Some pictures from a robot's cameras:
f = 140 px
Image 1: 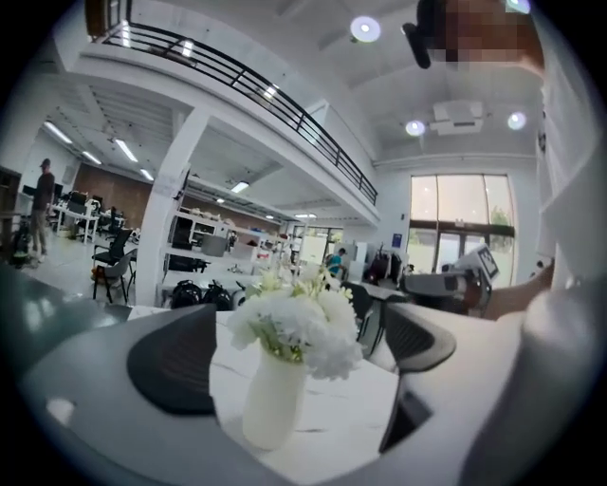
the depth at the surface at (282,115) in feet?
I'd say 7.1 feet.
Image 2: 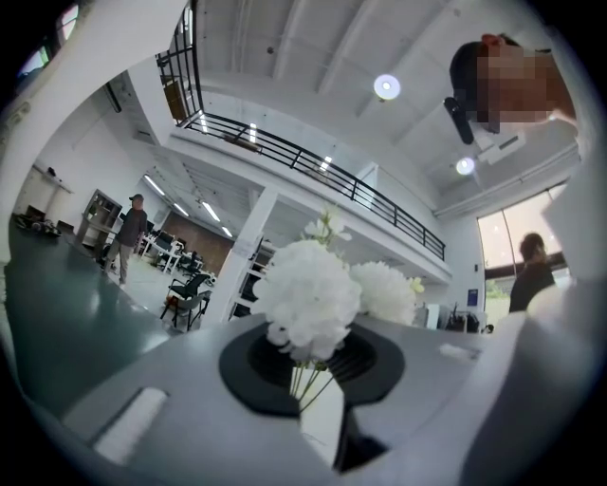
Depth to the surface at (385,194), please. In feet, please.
11.3 feet, roughly.
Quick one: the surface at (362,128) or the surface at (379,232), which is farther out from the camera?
That's the surface at (362,128).
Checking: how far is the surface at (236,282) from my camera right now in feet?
I'd estimate 5.5 feet.
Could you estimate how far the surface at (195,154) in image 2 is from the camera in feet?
I'd say 6.1 feet.
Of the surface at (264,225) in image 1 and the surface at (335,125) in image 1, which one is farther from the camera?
Farther: the surface at (264,225) in image 1
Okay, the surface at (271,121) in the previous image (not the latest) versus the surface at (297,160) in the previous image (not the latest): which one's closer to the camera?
Going with the surface at (271,121) in the previous image (not the latest).
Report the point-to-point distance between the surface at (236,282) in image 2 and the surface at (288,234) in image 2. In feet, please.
They're about 9.0 feet apart.
